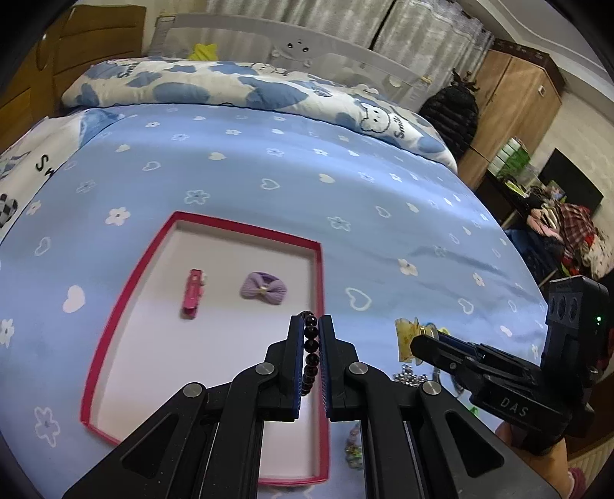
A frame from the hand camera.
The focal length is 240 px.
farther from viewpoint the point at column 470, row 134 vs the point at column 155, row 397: The point at column 470, row 134
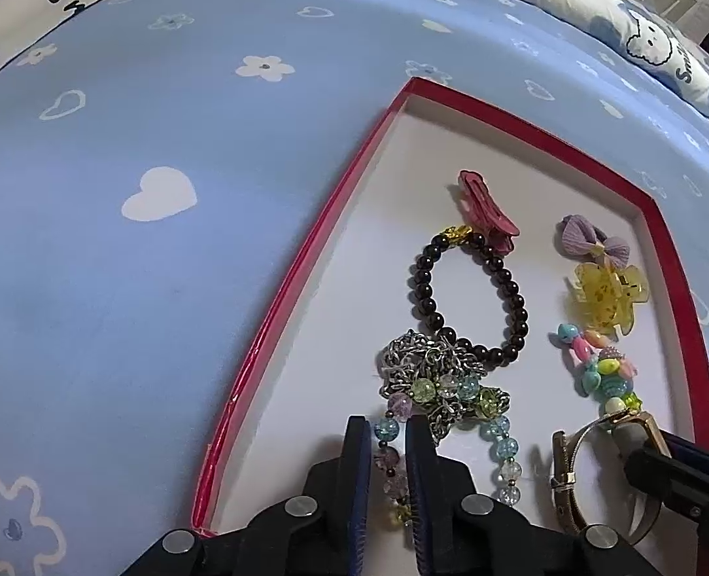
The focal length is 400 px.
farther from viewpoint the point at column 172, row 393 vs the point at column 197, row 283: The point at column 197, row 283
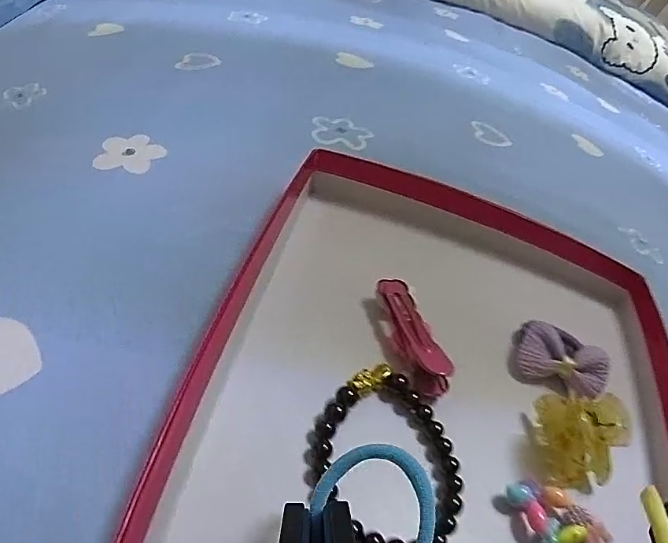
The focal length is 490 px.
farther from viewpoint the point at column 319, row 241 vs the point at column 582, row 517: The point at column 319, row 241
